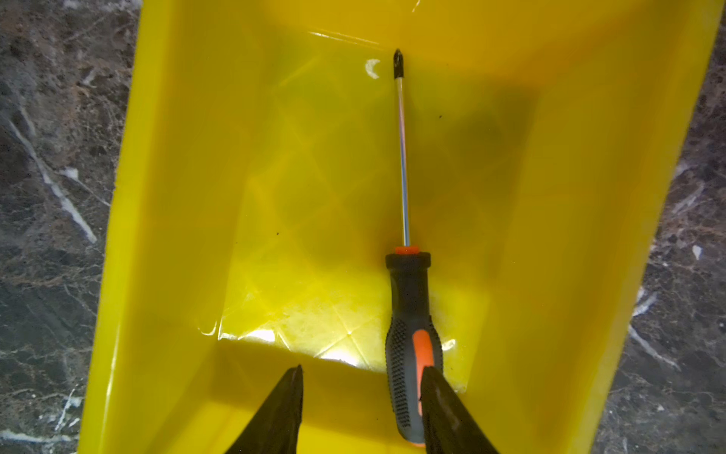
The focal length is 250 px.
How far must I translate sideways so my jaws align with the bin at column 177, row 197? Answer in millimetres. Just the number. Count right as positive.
-65
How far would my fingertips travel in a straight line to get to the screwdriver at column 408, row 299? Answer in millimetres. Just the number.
47
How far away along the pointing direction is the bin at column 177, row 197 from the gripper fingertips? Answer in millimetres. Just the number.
27
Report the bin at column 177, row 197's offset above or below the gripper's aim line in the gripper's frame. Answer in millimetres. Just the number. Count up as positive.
57
